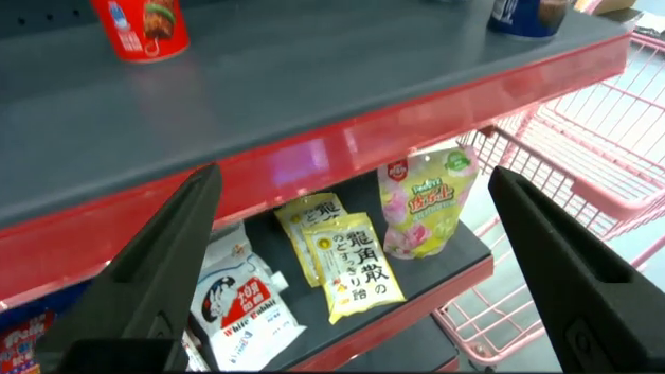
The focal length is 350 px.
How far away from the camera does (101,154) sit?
21.8 centimetres

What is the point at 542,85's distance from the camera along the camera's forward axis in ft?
1.033

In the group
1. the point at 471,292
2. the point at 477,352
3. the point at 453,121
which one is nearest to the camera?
the point at 453,121

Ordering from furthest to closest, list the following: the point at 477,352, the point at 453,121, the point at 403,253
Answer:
the point at 477,352, the point at 403,253, the point at 453,121

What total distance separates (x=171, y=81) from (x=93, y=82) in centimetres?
6.8

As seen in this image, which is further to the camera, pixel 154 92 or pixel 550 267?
pixel 154 92

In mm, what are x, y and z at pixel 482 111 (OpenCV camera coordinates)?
(126, -63, 293)

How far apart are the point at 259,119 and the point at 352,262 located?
1.353ft

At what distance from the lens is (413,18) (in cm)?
37.0

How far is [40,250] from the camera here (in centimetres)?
18.6

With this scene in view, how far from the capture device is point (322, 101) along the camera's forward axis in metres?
0.254

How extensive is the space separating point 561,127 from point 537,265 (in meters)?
0.891

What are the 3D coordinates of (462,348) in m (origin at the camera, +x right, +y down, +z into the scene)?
(0.338, 0.421, 0.899)

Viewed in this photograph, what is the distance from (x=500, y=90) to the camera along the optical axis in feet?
0.958

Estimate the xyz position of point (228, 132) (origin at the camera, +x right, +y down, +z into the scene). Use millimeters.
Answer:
(-69, -36, 230)

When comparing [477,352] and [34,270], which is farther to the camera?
[477,352]

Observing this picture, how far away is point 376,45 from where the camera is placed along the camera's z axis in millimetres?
323

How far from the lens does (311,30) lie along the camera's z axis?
0.357 m

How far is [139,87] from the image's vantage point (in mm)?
280

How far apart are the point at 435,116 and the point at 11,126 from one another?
0.311 meters

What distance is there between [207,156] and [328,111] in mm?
87

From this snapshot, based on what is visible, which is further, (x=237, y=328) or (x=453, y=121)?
(x=237, y=328)

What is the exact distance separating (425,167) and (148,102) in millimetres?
411
